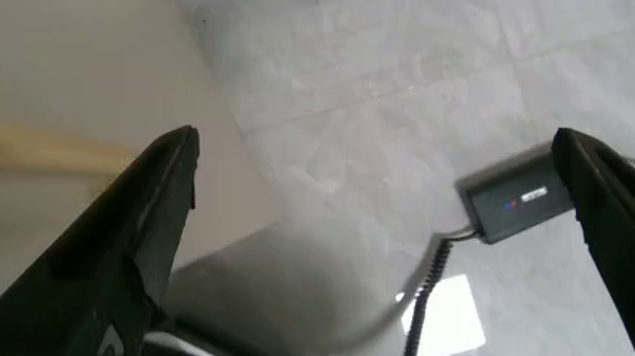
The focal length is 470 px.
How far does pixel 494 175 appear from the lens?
75.0cm

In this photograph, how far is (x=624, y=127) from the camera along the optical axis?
0.76 metres

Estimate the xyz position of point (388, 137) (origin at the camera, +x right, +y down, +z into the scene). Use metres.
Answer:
(0.122, -0.070, 0.788)

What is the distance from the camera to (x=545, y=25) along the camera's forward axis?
773 millimetres

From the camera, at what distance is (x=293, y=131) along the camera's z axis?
2.613ft

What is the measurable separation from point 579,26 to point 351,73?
405mm

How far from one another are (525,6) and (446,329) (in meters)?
0.57

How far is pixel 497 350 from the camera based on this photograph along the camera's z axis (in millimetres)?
761

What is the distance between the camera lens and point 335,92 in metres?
0.80

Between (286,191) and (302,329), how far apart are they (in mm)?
231

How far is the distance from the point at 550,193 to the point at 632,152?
185 millimetres

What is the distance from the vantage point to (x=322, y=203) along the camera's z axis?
2.600ft

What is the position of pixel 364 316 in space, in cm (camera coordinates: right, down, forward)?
(7.9, 22.9, 78.7)

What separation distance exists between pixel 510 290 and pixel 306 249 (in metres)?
0.34

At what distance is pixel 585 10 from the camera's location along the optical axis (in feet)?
2.52

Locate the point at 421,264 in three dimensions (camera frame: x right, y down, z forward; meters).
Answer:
(0.175, 0.144, 0.781)

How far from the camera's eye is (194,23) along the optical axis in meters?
0.81

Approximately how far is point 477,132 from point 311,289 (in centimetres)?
38.5
